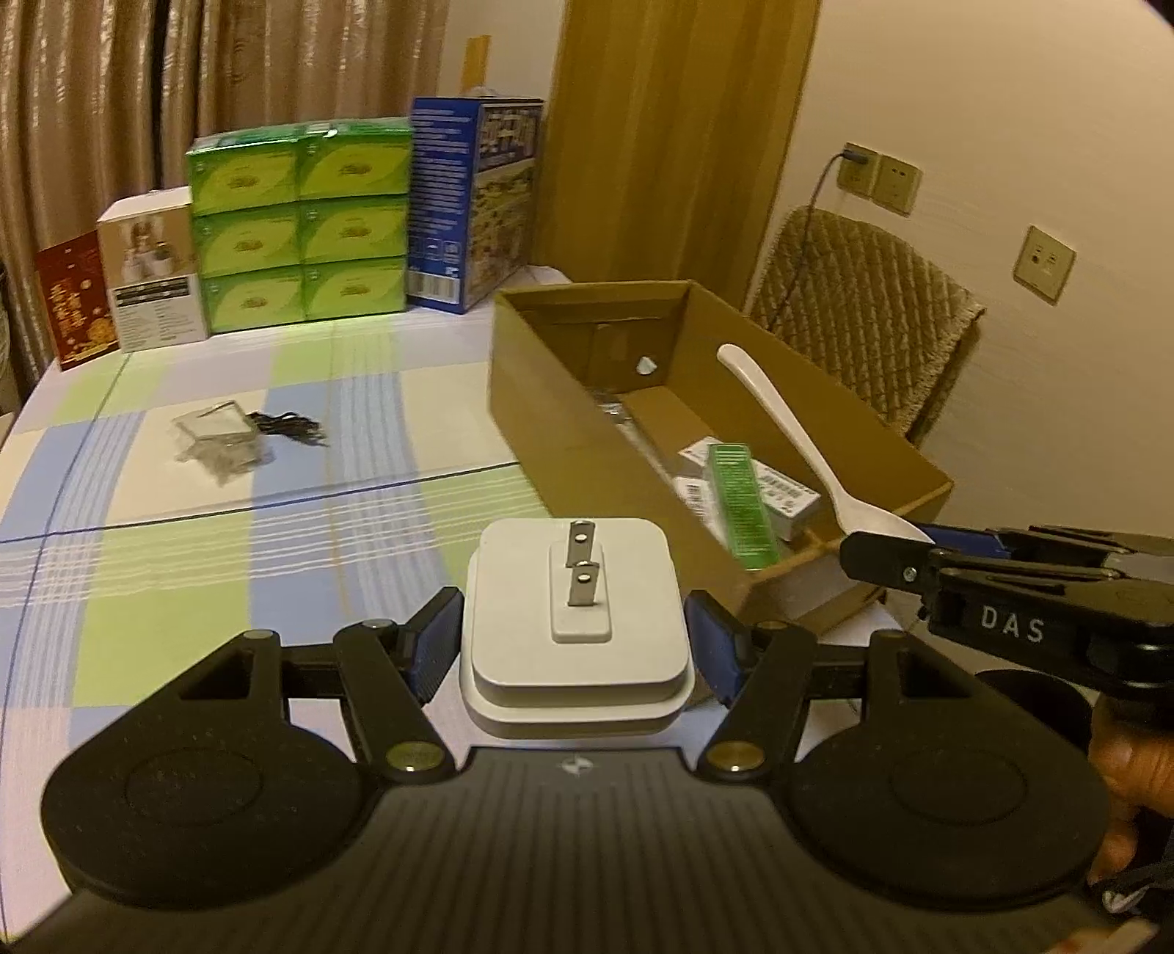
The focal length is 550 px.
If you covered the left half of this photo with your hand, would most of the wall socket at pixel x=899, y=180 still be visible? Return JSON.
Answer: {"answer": "yes"}
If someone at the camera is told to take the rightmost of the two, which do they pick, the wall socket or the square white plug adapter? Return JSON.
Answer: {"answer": "the wall socket"}
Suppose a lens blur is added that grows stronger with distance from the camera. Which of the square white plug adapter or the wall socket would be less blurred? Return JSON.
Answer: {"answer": "the square white plug adapter"}
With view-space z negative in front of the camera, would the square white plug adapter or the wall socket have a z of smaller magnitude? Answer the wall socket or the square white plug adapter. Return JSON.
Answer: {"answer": "the square white plug adapter"}
